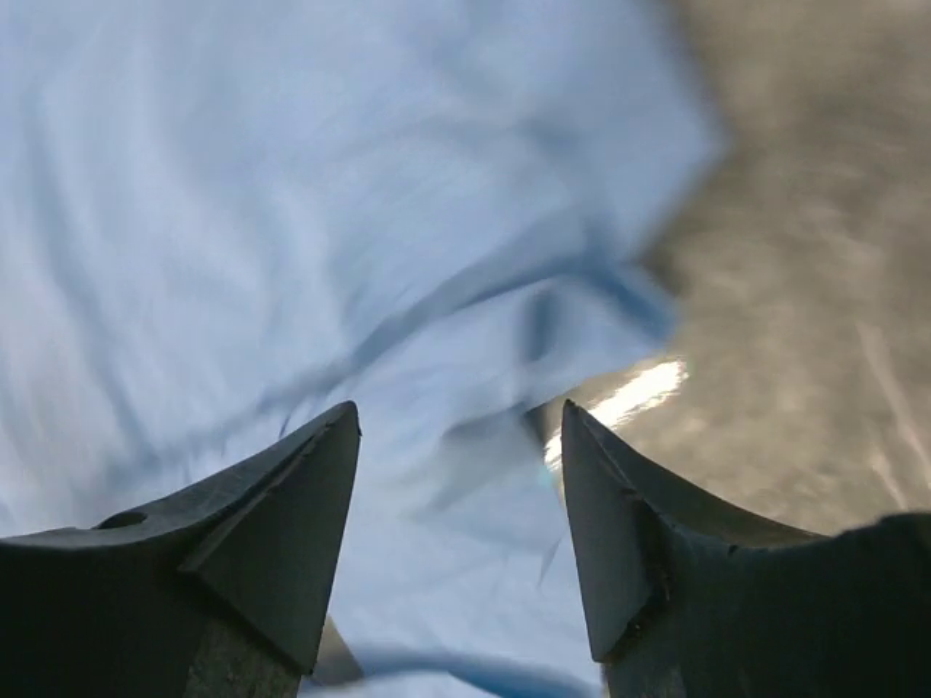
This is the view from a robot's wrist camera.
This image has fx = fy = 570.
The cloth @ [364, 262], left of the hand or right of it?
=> Left.
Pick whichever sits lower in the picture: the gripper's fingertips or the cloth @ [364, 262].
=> The gripper's fingertips.
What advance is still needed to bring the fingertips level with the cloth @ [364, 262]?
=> 0.116 metres.
